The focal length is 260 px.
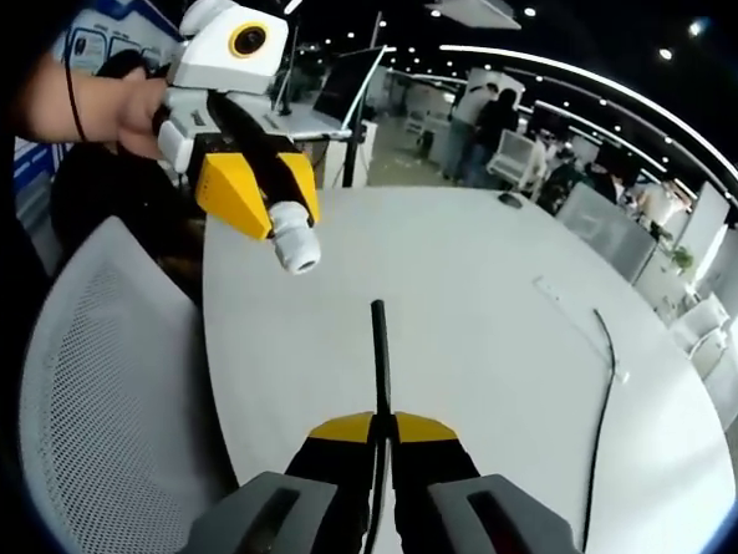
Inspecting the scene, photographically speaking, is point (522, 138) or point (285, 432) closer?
point (285, 432)

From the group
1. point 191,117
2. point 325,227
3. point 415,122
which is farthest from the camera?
point 415,122

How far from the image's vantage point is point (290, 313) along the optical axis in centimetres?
32.5

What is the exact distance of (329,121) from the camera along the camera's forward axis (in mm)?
613

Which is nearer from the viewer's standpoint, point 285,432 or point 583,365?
point 285,432

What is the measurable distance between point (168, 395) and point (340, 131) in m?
0.602

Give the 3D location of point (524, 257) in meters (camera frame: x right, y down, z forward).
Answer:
(0.375, -0.051, 0.557)

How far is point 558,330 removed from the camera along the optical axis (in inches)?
14.79

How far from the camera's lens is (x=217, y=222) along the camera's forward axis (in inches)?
18.10

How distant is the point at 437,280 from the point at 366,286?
122 mm

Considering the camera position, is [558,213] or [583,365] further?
[558,213]

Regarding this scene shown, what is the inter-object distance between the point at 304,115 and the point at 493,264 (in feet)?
2.549

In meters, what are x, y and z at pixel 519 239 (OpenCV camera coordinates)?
(0.410, -0.105, 0.632)

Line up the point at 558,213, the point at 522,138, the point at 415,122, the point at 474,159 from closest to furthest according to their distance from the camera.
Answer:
the point at 558,213
the point at 522,138
the point at 474,159
the point at 415,122

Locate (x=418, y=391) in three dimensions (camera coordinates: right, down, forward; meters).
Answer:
(0.054, 0.125, 0.266)

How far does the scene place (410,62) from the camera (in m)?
3.850

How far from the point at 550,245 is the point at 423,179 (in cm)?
275.5

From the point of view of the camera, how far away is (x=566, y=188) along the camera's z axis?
187.8cm

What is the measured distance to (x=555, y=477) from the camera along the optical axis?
0.178m

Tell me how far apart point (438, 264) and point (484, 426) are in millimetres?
292

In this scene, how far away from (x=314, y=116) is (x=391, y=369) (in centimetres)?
78.8

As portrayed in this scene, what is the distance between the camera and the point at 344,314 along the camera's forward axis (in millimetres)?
338

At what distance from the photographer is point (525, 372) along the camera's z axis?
30.0cm
